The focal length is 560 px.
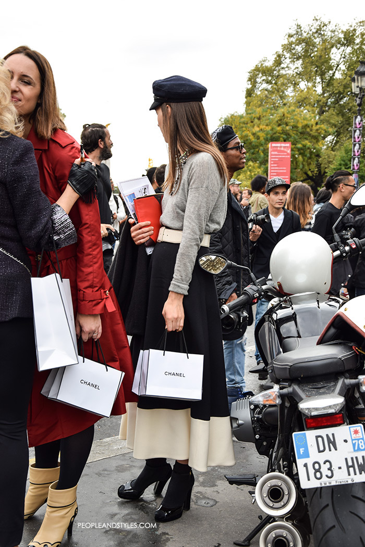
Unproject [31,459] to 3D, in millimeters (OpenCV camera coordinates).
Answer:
(-968, 1191, 3586)

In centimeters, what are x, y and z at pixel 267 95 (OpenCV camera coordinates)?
(598, -1256, 3959)

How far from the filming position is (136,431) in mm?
2857

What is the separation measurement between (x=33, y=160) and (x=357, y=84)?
49.7 ft

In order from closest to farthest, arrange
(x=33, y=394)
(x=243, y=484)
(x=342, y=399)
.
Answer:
(x=342, y=399) < (x=33, y=394) < (x=243, y=484)

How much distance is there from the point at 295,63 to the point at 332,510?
4490 cm

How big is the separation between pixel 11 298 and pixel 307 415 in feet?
3.85

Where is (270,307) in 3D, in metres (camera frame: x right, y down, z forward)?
(0.44, 0.17, 2.80)

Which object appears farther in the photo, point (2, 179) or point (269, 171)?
point (269, 171)

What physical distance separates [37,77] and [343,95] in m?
43.6

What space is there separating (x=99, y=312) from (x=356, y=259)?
4.14 metres

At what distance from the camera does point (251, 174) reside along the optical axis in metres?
31.3

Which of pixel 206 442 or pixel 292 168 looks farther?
pixel 292 168

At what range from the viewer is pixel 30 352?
2.21 metres

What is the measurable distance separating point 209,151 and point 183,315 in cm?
81

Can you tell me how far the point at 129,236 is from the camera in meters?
3.00

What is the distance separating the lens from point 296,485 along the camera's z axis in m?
2.23

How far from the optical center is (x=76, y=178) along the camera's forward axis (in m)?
2.35

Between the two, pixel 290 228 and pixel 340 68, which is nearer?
pixel 290 228

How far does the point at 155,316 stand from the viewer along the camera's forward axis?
280cm

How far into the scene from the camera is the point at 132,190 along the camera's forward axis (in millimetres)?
2936

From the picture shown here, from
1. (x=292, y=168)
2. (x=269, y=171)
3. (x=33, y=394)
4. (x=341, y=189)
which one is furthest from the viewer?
(x=292, y=168)

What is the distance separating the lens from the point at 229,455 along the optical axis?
284 centimetres
